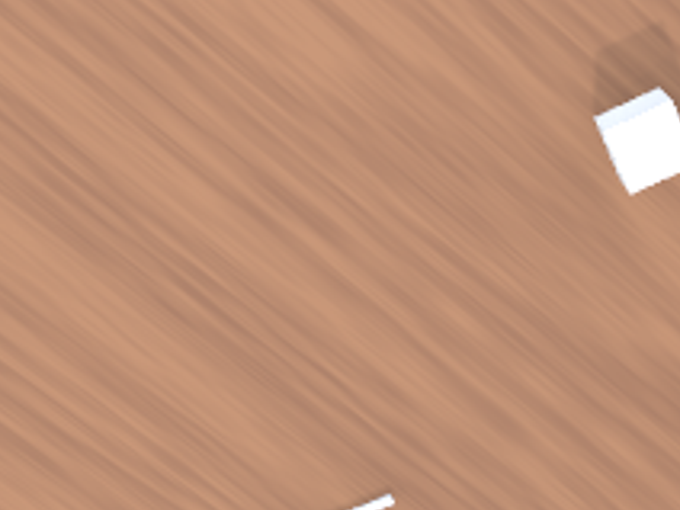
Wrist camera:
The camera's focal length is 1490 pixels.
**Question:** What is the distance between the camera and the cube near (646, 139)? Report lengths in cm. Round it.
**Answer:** around 39 cm

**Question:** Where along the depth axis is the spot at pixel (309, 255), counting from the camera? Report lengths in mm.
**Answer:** around 422 mm

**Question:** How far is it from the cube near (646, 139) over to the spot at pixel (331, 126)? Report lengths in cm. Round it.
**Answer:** around 8 cm

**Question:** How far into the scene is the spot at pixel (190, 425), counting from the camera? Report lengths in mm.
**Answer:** around 439 mm

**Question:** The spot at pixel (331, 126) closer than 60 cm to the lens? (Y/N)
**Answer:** Y

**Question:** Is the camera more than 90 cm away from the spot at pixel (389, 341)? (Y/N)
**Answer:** N

